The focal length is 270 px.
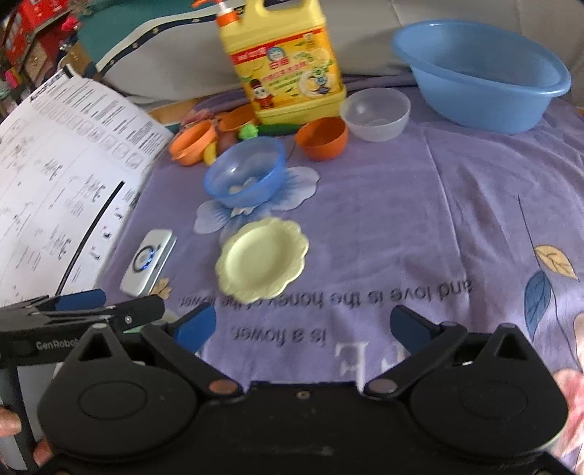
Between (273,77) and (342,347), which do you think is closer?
(342,347)

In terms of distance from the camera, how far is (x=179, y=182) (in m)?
0.423

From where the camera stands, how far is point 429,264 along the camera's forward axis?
0.215 meters

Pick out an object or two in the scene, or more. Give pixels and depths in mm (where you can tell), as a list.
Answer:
- large blue basin [481, 73]: 339 mm
- small blue bowl [246, 171]: 356 mm
- clear bowl [376, 113]
- orange bowl [321, 139]
- yellow scalloped plate [263, 255]: 274 mm
- yellow detergent jug [285, 61]: 315 mm

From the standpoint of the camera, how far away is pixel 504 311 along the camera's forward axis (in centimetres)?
16.3

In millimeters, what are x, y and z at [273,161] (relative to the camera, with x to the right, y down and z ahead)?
(-36, -104, 337)

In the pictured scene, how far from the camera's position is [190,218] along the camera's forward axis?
1.174 feet

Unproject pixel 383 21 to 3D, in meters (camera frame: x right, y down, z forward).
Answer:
(0.144, -0.390, 0.346)

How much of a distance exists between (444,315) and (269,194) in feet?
0.722

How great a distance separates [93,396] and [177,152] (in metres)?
0.454

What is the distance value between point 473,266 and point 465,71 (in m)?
0.395

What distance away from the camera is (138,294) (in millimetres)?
287

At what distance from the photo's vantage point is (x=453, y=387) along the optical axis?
50 millimetres

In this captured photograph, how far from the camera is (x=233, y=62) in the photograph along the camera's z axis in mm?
328

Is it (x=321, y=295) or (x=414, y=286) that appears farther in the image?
(x=321, y=295)

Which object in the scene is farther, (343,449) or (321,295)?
(321,295)

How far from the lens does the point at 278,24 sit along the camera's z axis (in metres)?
0.269

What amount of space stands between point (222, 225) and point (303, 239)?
119mm
